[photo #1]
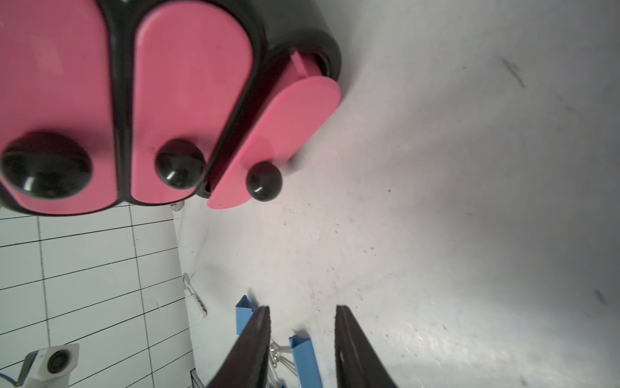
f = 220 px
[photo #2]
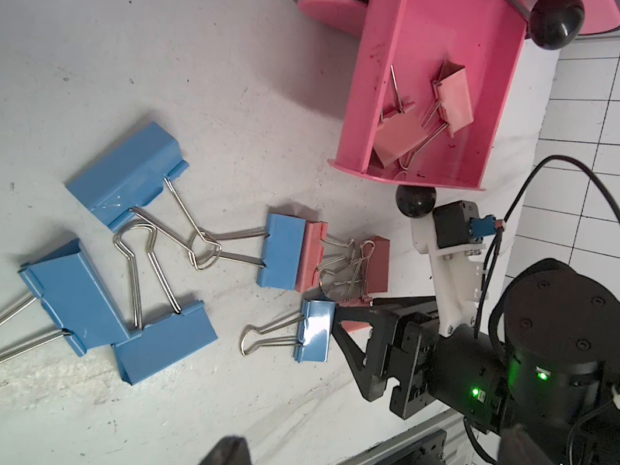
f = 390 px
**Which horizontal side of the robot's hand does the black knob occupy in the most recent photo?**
Right.

